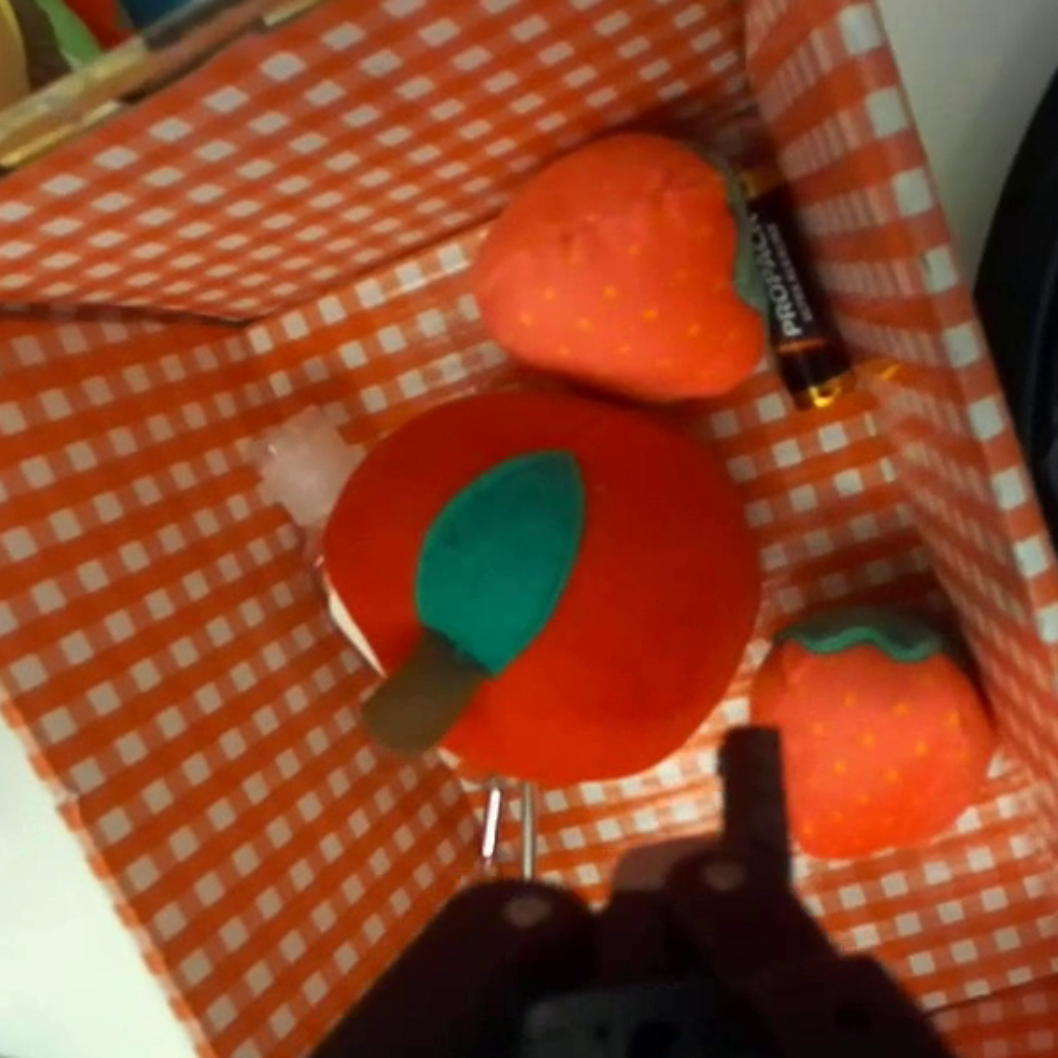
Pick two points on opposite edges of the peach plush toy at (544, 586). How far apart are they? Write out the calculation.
Actual span ≈ 7.5 cm
Edge pixels: (493, 392), (596, 781)
Apparent span = √((596 - 493)² + (781 - 392)²) = 402 px
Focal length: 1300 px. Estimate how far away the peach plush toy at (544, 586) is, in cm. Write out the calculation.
Distance = focal length · actual span / apparent span = 1300 · 7.5 / 402 = 24.3 cm
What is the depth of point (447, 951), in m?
0.112
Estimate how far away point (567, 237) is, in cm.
21.8
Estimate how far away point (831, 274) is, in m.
0.241
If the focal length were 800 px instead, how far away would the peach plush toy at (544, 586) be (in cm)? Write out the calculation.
Distance = focal length · actual span / apparent span = 800 · 7.5 / 402 = 14.9 cm
